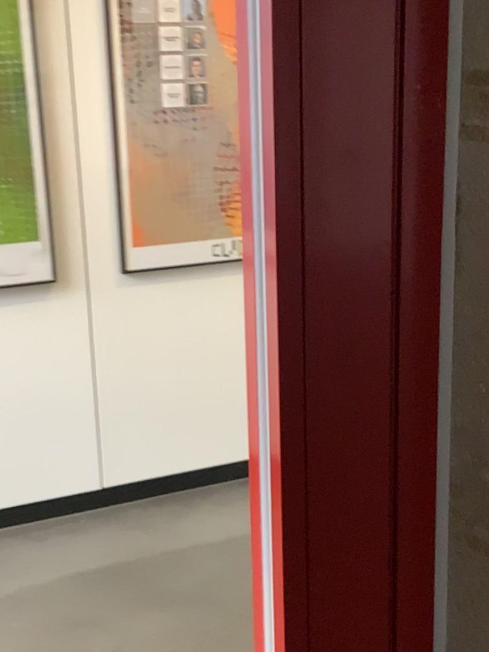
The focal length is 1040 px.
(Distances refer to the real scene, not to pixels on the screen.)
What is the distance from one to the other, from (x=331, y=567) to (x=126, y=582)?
8.38 feet

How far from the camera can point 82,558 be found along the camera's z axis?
11.0 ft

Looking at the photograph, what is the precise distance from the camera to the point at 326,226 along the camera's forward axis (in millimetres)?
708

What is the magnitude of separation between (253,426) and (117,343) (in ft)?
9.40

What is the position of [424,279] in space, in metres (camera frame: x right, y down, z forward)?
(0.13, -0.03, 0.75)

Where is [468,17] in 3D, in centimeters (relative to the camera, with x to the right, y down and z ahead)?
(15, -21, 71)

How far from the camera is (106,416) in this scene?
3635mm

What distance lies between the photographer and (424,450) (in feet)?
2.59

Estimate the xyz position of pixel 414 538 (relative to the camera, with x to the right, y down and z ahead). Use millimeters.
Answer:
(133, 166, 810)

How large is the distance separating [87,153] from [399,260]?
2.74 metres

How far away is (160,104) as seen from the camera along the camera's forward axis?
343 centimetres

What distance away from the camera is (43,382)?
3.51m

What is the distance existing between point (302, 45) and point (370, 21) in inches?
2.3

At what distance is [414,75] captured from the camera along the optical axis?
0.71 m

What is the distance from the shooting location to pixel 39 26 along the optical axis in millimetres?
3200

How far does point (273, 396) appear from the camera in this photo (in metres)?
0.72
